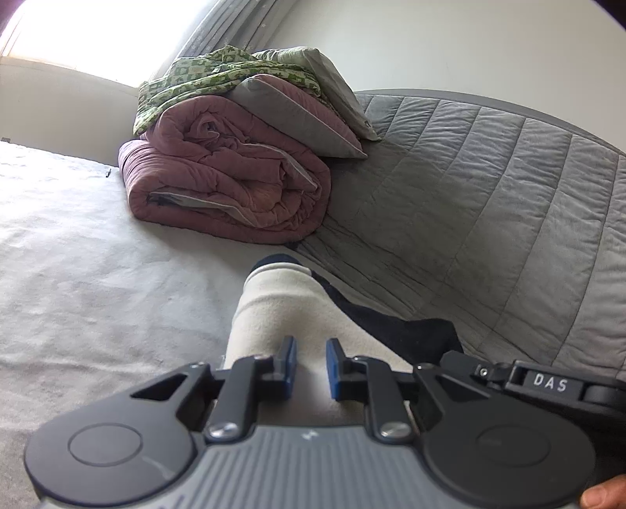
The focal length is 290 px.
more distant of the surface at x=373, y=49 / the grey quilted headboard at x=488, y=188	the surface at x=373, y=49
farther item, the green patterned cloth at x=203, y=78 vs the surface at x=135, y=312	the green patterned cloth at x=203, y=78
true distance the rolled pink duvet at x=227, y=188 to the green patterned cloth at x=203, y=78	29.4 cm
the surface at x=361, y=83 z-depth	102.6 cm
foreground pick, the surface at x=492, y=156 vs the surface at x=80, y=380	the surface at x=80, y=380
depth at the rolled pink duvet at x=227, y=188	61.4 cm
